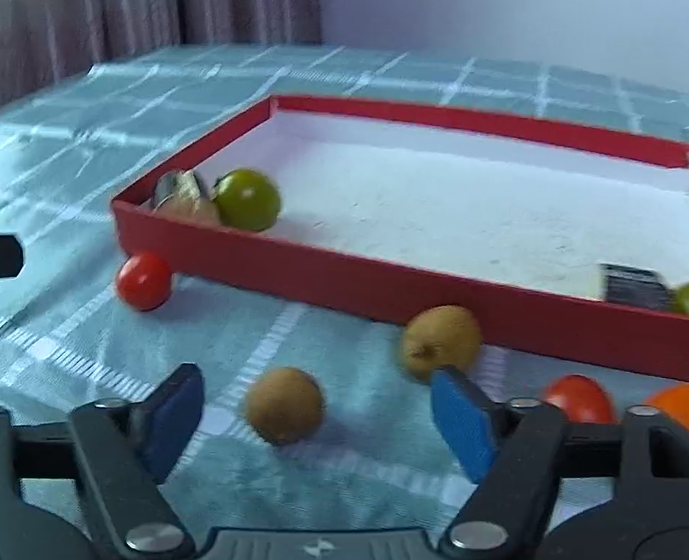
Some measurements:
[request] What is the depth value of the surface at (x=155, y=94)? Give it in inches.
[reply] 20.9 inches
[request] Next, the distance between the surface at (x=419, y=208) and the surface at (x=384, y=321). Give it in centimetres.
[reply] 10.2 centimetres
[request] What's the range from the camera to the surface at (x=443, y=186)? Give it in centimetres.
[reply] 33.0 centimetres
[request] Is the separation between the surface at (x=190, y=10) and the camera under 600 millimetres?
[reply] no
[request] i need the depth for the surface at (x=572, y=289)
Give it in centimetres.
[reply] 24.7 centimetres
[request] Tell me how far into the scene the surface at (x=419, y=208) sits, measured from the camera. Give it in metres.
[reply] 0.310 metres
